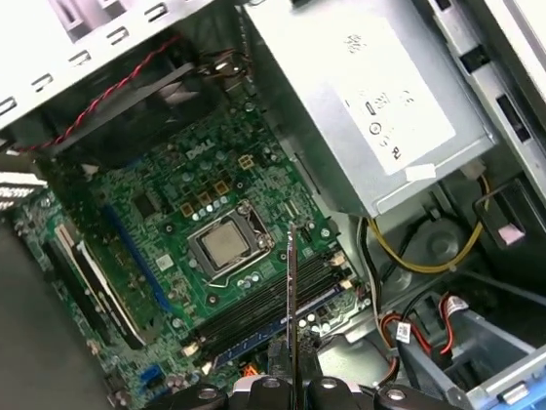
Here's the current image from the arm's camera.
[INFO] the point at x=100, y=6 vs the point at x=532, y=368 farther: The point at x=100, y=6
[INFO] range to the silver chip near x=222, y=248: 34.1 cm
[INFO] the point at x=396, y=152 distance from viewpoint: 20.6 cm
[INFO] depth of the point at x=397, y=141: 20.5 cm
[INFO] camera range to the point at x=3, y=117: 18.9 cm
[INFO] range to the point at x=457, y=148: 20.6 cm
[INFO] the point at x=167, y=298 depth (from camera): 34.6 cm
